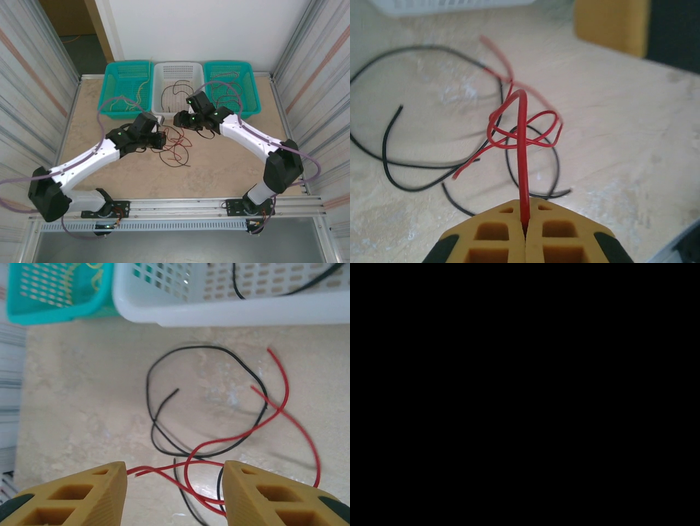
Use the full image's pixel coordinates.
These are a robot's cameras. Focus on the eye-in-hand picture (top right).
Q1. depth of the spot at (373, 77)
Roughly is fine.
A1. approximately 22 centimeters

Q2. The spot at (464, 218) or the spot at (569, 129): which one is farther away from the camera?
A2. the spot at (569, 129)

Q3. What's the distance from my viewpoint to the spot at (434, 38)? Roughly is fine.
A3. approximately 25 centimeters

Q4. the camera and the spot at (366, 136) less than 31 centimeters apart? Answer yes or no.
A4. yes

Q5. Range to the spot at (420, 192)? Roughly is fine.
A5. approximately 22 centimeters

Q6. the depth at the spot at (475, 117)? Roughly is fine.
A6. approximately 25 centimeters

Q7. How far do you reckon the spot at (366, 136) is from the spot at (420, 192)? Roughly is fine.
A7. approximately 8 centimeters

